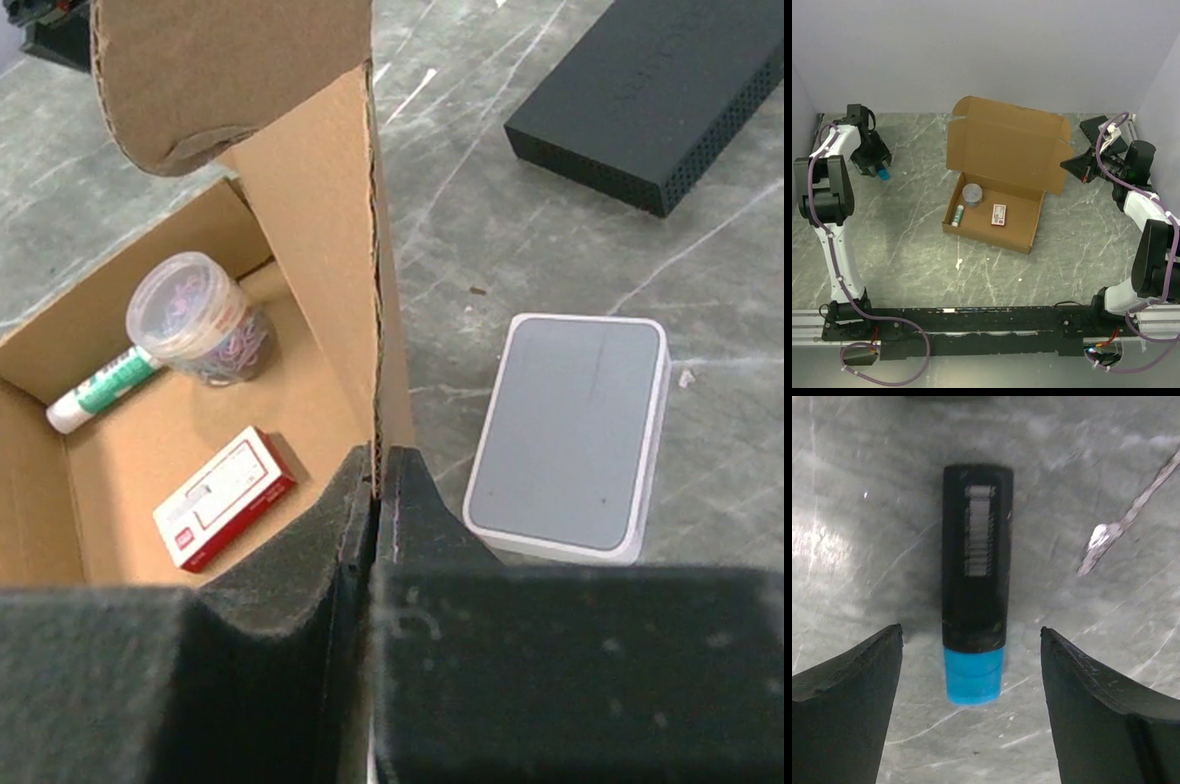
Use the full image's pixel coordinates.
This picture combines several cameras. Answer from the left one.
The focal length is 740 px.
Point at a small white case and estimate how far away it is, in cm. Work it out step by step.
Position in the image: (572, 430)
Edges: (485, 420), (656, 449)
Span in pixels = sqrt((656 - 485)**2 + (449 - 420)**2) = 173 px
Real span ~ 7.1 cm
Distance from the camera = focal length * real span / span in pixels = 740 * 7.1 / 173 = 30.4 cm
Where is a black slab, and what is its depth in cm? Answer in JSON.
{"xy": [679, 68], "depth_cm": 36.4}
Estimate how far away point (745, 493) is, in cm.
28.6
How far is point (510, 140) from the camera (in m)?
0.40
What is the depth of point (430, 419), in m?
0.36
